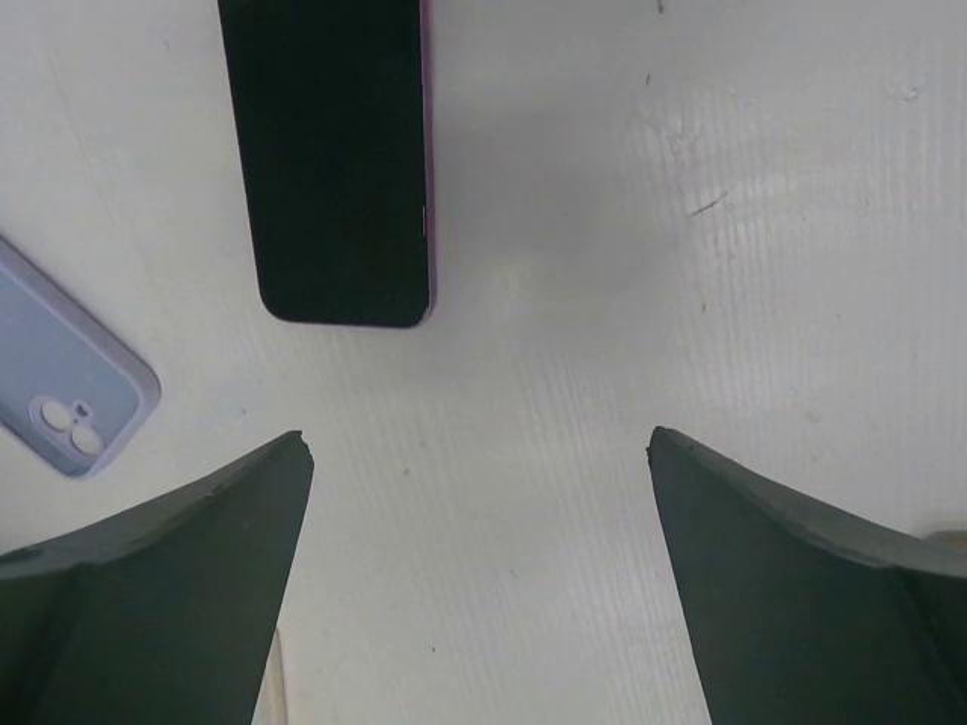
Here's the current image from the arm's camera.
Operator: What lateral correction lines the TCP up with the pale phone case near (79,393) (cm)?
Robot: Close to 18.7cm to the left.
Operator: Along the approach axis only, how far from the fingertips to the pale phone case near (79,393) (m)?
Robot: About 0.082m.
